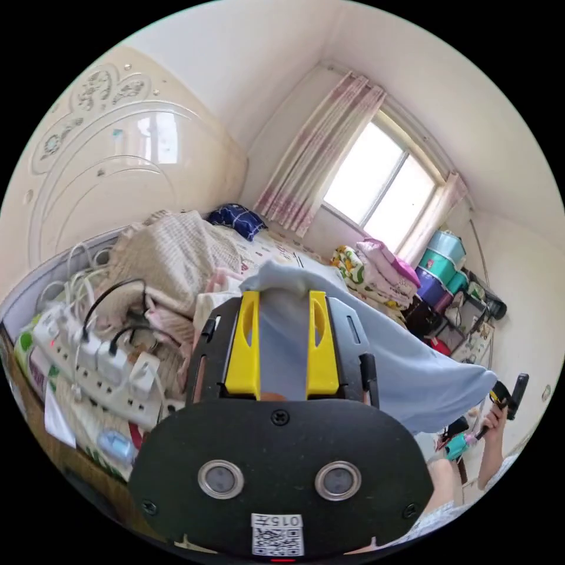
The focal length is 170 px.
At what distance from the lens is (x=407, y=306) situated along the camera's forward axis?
160.5 cm

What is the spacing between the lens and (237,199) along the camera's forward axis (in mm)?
1677

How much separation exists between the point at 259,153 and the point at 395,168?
1.900 metres

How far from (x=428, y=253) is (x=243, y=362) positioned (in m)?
2.799

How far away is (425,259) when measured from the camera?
1.850 m

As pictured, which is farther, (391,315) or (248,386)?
(391,315)

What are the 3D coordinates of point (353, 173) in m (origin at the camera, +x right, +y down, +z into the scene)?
(0.921, -1.521, 1.768)

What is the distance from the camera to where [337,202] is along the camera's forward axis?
1.968 m

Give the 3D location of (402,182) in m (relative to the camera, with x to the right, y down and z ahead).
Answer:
(1.767, -1.572, 1.786)

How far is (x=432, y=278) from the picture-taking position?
166.6 centimetres

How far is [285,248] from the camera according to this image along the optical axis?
152.5 centimetres

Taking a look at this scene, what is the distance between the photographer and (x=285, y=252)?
54.44 inches

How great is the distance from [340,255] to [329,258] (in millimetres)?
232

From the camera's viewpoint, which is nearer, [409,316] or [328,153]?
[328,153]

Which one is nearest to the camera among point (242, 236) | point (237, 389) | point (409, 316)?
point (237, 389)

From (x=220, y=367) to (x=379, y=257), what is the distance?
1.674 meters

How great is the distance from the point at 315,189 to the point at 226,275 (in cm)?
173.2

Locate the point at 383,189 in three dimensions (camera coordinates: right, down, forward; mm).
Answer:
(1414, -1396, 1854)

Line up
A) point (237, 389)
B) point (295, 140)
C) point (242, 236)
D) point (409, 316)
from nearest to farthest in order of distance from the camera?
point (237, 389) < point (242, 236) < point (295, 140) < point (409, 316)

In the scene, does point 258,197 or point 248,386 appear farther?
point 258,197

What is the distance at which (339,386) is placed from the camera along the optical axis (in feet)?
0.202

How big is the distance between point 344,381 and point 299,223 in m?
1.951

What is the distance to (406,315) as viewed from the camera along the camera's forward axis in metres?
1.806
